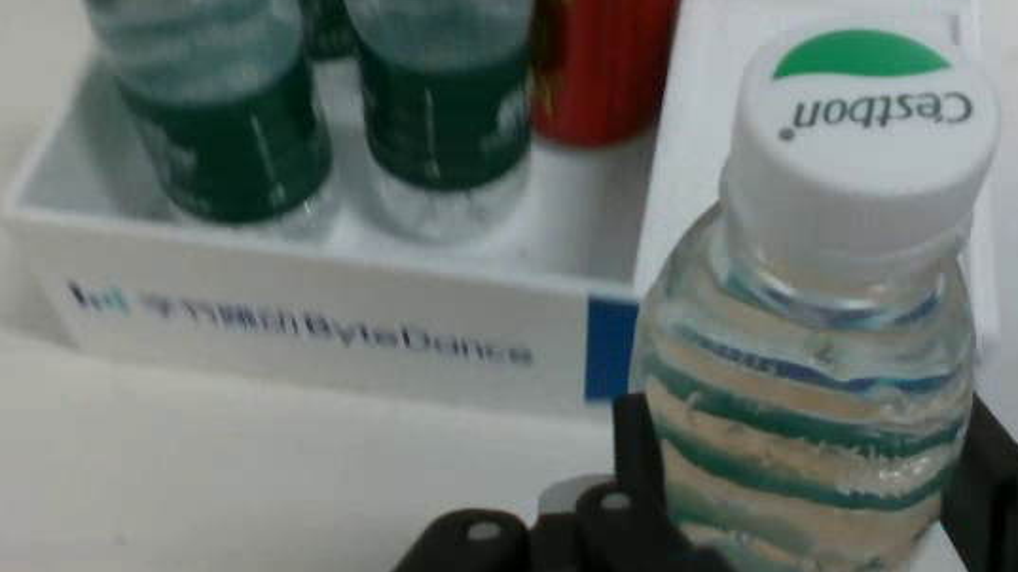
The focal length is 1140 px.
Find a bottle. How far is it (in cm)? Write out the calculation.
Position in the image: (192, 4)
Endpoints: (115, 73), (300, 26)
Apparent size = √((300 - 115)² + (73 - 26)²) = 191 px
Real size ≈ 5.8 cm
Depth = focal length · real size / apparent size = 1140 · 5.8 / 191 = 34.6 cm
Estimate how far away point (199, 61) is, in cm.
35.0
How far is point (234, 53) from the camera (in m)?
0.35
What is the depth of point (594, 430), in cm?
39.9
